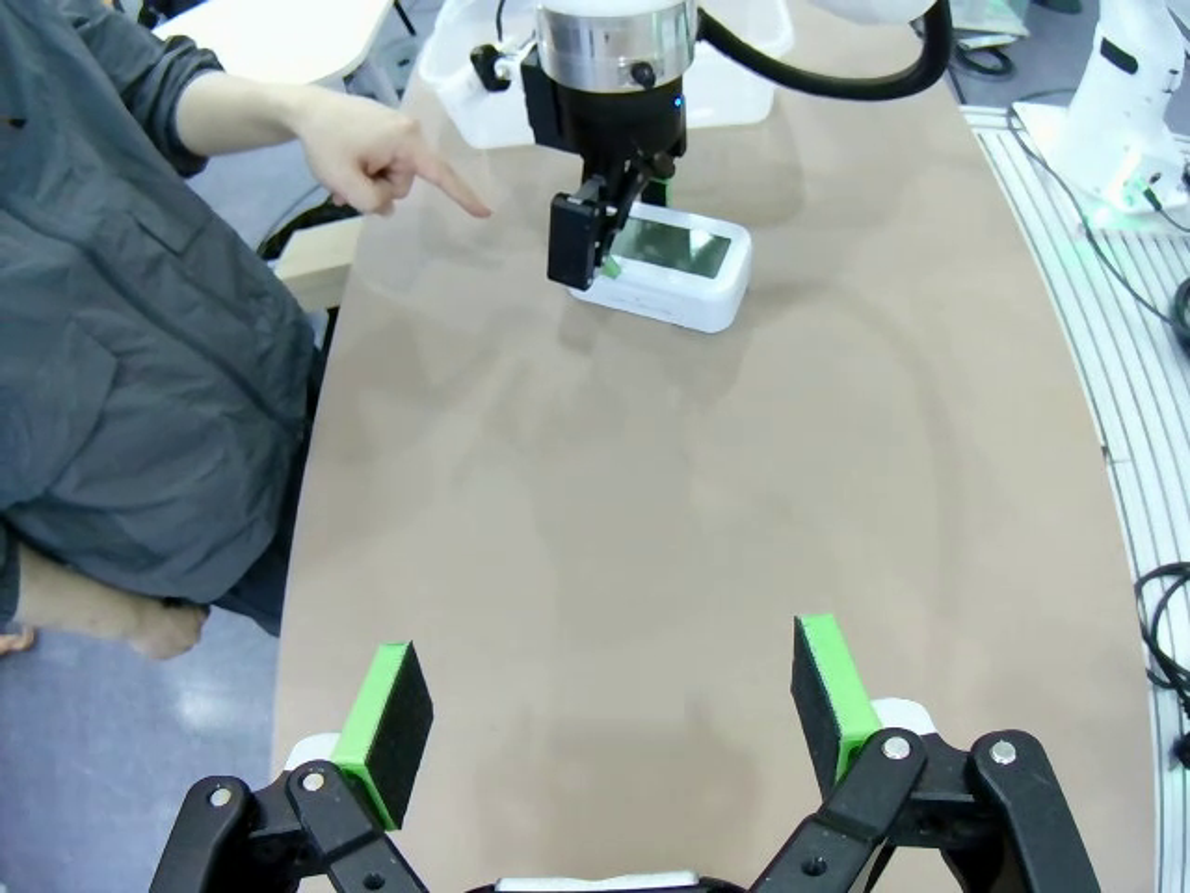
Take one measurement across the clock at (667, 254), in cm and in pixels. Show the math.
Actual size ≈ 8.4 cm
Edges: (650, 319), (679, 211)
Size in the image = √((679 − 650)² + (319 − 211)²) = 112 px
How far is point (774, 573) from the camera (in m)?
0.406
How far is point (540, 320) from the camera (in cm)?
50.9
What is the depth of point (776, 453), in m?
0.438
